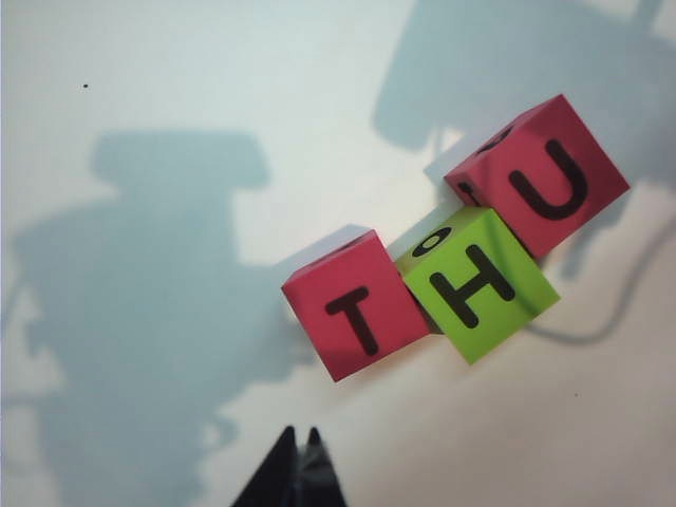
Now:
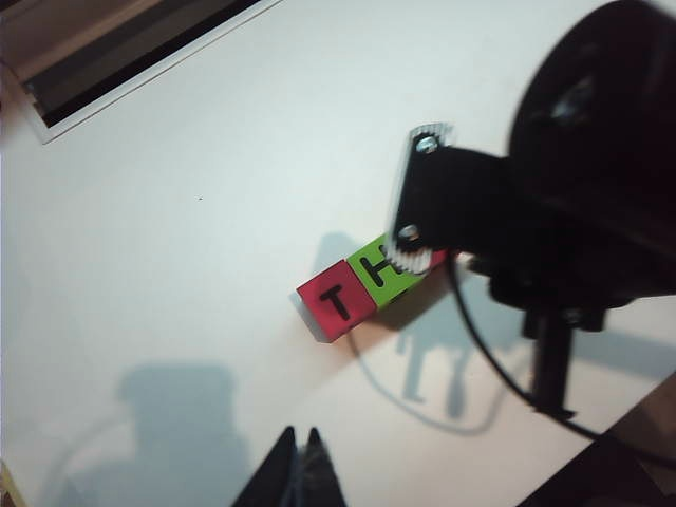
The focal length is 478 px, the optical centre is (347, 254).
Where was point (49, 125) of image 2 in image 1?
out of view
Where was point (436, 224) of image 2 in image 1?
moved
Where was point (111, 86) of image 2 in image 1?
out of view
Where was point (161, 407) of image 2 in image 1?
[81, 446]
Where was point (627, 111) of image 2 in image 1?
moved
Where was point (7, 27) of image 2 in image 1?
out of view
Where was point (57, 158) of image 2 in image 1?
out of view
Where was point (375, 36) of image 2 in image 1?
out of view
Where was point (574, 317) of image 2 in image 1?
moved
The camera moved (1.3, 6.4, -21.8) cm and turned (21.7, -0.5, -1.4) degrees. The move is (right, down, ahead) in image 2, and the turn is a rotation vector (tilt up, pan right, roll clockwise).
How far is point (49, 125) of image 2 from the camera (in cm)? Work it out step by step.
Match in image 1: out of view, so can't triangulate
Depth by eye ≈ 51.6 cm
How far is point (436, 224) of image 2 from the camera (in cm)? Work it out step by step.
Match in image 1: it moved, so can't triangulate
Depth by eye ≈ 22.1 cm
